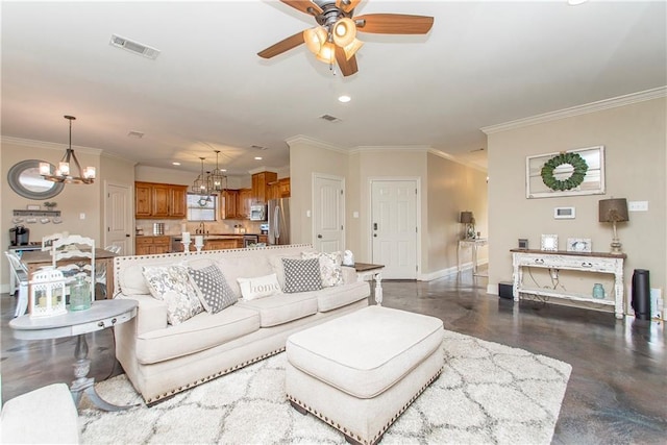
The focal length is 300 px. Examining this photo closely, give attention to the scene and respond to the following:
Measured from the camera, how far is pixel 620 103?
380cm

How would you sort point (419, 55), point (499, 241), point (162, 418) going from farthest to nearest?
point (499, 241) → point (419, 55) → point (162, 418)

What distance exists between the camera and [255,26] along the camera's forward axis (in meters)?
2.35

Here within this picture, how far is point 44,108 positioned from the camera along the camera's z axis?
3.89 metres

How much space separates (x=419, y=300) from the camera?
4555 millimetres

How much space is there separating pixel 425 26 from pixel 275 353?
105 inches

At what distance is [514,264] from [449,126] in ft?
7.58

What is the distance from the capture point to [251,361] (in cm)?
244

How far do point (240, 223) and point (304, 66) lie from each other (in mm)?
7283

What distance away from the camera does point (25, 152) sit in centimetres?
530

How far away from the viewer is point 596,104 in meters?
3.92

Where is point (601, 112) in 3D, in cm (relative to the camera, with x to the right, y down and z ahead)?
(351, -145, 394)

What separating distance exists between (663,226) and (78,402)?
5.82 metres

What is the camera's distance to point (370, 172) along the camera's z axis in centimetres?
615

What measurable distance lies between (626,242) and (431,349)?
11.6 ft

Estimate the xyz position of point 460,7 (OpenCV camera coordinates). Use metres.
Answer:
(0.90, -1.53, 2.15)

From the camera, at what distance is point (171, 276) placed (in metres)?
2.36

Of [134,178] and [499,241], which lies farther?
[134,178]

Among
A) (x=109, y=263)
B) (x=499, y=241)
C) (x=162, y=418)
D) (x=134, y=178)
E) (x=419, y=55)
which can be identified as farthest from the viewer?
(x=134, y=178)

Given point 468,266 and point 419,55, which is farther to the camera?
point 468,266

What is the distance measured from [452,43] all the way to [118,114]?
425 centimetres

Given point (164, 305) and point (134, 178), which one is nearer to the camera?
point (164, 305)

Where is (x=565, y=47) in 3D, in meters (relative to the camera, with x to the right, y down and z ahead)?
(2.05, -1.54, 2.66)
